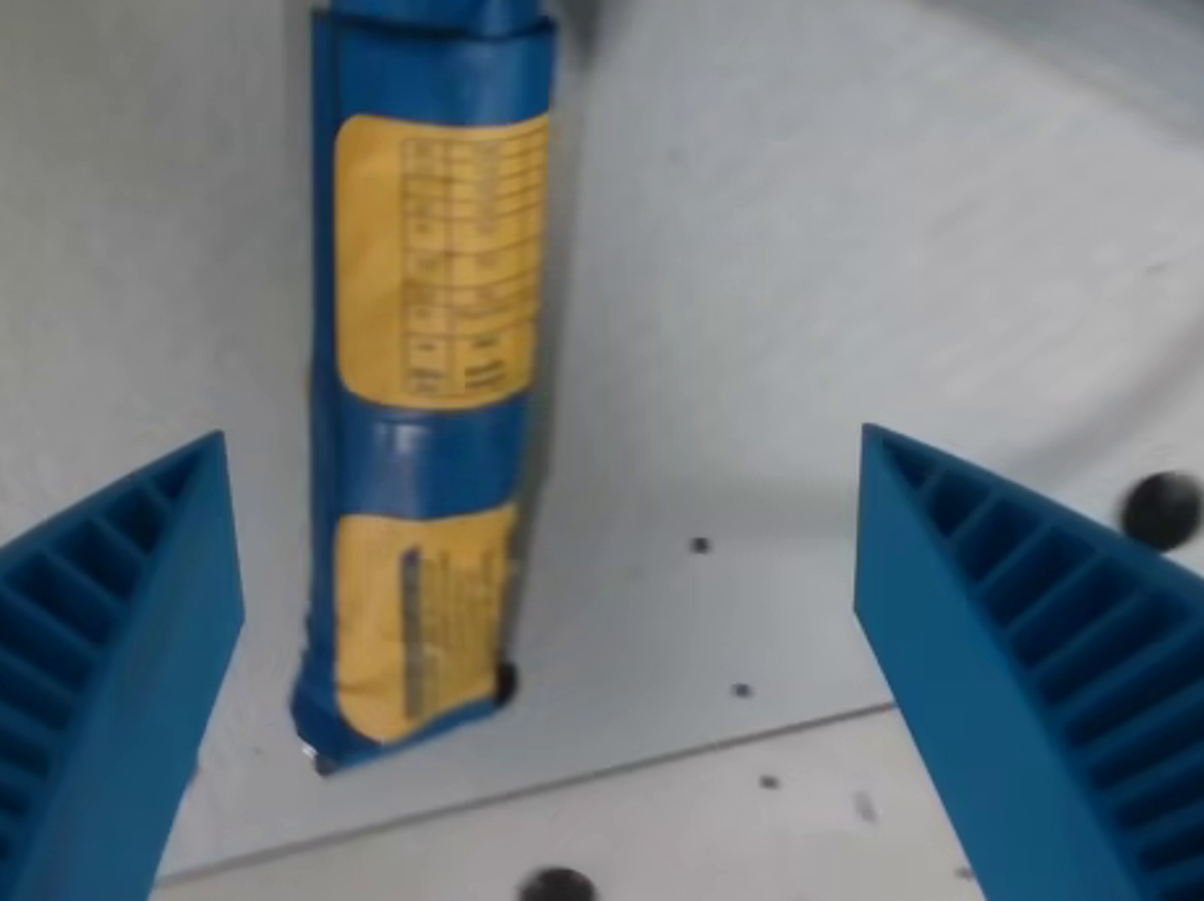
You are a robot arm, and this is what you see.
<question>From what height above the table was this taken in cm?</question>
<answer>~27 cm.</answer>
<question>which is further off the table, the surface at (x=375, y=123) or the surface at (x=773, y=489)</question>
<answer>The surface at (x=375, y=123).</answer>
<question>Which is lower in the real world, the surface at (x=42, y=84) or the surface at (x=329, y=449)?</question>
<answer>The surface at (x=42, y=84).</answer>
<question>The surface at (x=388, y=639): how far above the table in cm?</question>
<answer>~3 cm.</answer>
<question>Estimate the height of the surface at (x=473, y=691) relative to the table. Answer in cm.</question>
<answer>~2 cm.</answer>
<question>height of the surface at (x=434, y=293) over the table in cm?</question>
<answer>~3 cm.</answer>
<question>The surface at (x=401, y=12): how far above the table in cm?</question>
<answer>~3 cm.</answer>
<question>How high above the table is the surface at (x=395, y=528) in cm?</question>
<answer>~3 cm.</answer>
